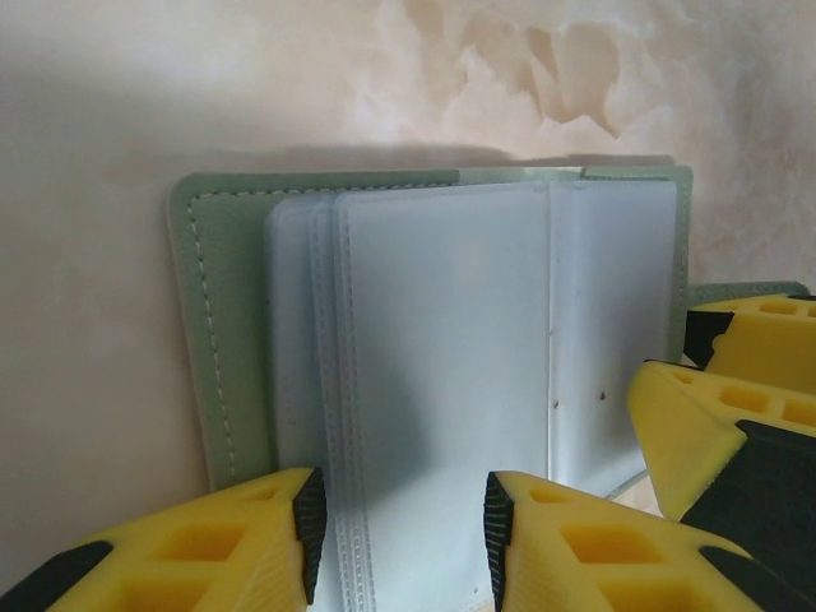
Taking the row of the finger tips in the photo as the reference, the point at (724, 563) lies below it.
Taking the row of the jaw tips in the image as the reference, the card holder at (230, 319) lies above it.
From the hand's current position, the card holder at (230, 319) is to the left.
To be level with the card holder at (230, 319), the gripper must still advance 0.5 cm.
